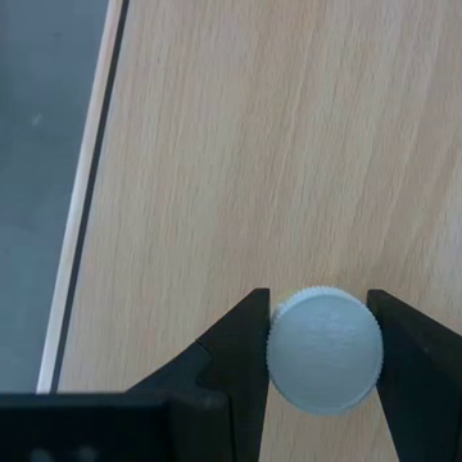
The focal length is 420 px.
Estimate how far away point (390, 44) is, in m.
0.157
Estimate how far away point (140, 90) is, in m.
0.174
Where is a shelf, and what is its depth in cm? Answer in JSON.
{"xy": [381, 154], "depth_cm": 15.5}
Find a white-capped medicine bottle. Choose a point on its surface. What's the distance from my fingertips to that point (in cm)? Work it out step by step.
Where the fingertips would meet: at (320, 308), depth ≈ 11.0 cm
White-capped medicine bottle: at (324, 349), depth ≈ 8.7 cm
Forward = object depth − fingertip depth = 8.7 − 11.0 = -2.3 cm
Right of the fingertips ≈ -0.1 cm
Down from the fingertips ≈ 0.5 cm
Straight-line distance = √(forward² + right² + down²) = √((-2.3)² + (-0.1)² + 0.5²) = 2.4 cm
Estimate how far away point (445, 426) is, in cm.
6.5
